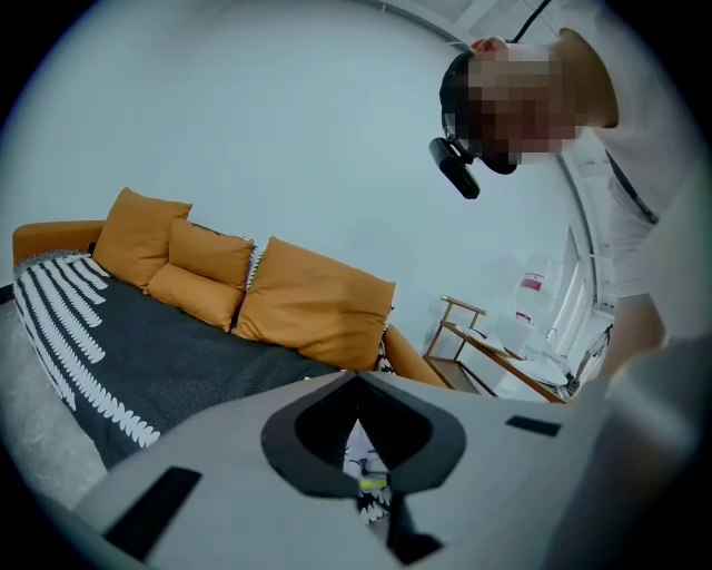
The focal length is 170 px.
<question>i need the depth for the surface at [296, 318]
Measure in mm. Roughly is fine.</question>
<answer>Approx. 520 millimetres.</answer>
<question>i need the depth for the surface at [474, 313]
Measure in mm. Roughly is fine.</question>
<answer>Approx. 987 millimetres.</answer>
<question>i need the depth for the surface at [357, 265]
Measure in mm. Roughly is fine.</question>
<answer>Approx. 768 millimetres.</answer>
<question>i need the depth for the surface at [336, 183]
Measure in mm. Roughly is fine.</question>
<answer>Approx. 660 millimetres.</answer>
<question>i need the depth for the surface at [234, 210]
Measure in mm. Roughly is fine.</question>
<answer>Approx. 597 millimetres.</answer>
<question>i need the depth for the surface at [259, 207]
Measure in mm. Roughly is fine.</question>
<answer>Approx. 620 millimetres.</answer>
